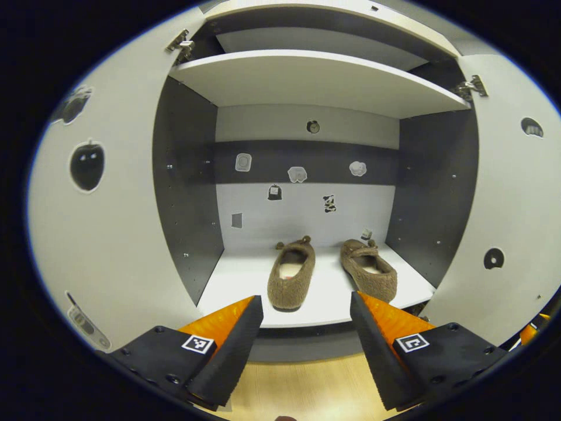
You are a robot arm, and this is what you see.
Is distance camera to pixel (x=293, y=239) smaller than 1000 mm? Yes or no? Yes.
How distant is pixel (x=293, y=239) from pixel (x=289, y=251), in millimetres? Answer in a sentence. The direct distance between pixel (x=289, y=251) and pixel (x=293, y=239) works out to 130 mm.
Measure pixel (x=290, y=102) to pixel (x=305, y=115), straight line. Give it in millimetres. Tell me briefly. Straight-line distance, pixel (x=290, y=102) to pixel (x=305, y=115): 55 mm.
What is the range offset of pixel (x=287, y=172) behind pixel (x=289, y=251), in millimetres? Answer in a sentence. From the viewpoint, pixel (x=287, y=172) is farther than pixel (x=289, y=251) by approximately 60 mm.
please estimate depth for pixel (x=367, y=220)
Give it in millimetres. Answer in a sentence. The camera sees pixel (x=367, y=220) at a depth of 517 mm.
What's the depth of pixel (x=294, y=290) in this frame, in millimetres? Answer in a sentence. The range from the camera to pixel (x=294, y=290) is 290 mm.
